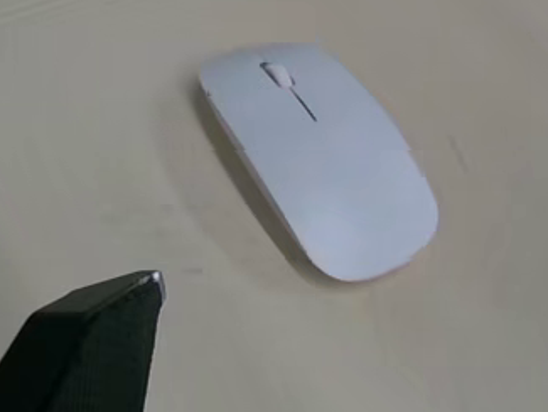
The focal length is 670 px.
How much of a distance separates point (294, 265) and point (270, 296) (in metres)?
0.014

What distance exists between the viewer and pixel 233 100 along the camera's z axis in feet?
0.825

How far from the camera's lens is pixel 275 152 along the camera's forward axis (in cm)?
23.7

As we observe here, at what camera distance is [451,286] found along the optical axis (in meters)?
0.223

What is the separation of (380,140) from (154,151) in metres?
0.084

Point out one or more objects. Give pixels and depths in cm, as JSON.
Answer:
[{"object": "mouse", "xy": [317, 156], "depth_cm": 23.7}]

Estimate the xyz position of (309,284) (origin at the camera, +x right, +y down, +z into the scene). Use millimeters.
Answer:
(12, 26, 221)

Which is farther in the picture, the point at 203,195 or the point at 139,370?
the point at 203,195

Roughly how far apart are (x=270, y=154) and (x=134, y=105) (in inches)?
2.55

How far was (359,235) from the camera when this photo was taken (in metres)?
0.227

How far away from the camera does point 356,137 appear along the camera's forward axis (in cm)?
24.4

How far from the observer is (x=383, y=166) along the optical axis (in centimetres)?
24.1

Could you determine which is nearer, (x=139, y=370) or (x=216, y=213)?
(x=139, y=370)

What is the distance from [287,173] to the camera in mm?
232

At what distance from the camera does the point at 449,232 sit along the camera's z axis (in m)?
0.237

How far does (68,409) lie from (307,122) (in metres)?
0.188

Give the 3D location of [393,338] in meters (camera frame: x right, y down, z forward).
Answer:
(0.038, 0.043, 0.210)
